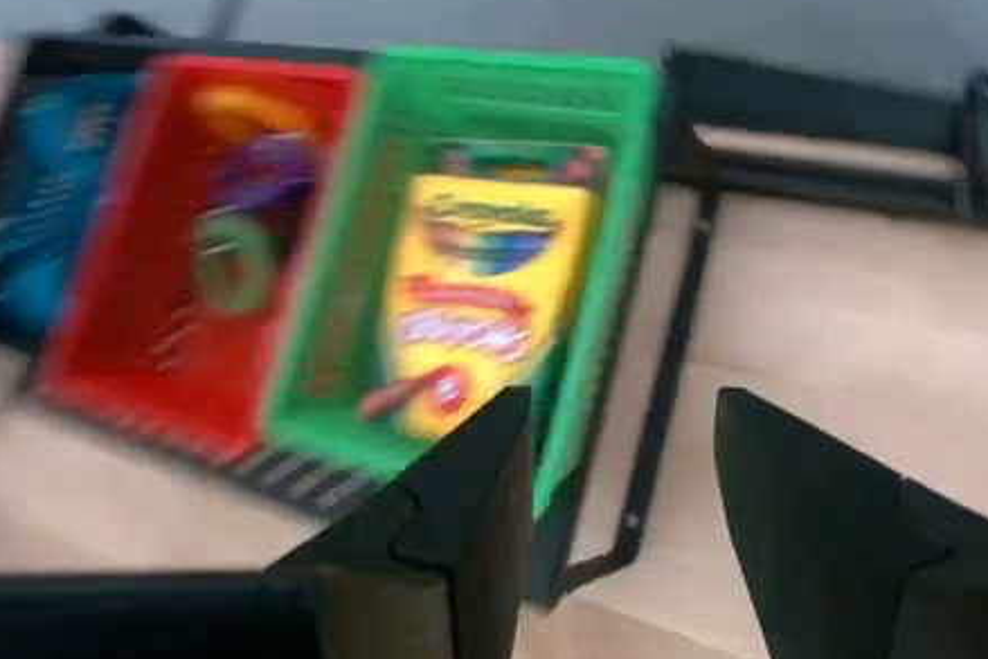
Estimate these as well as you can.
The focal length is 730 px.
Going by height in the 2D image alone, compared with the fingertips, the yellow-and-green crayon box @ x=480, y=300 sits higher.
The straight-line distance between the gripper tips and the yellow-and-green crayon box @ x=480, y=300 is 184mm.
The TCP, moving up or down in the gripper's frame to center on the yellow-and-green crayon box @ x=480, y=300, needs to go 46mm down.
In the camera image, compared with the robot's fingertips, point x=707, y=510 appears lower.
